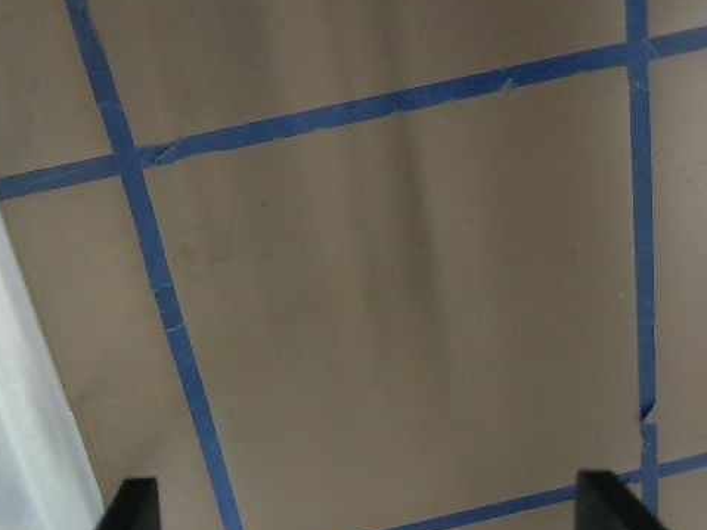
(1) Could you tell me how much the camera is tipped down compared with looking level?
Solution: 67 degrees
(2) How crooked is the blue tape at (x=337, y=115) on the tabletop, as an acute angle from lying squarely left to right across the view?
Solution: 10 degrees
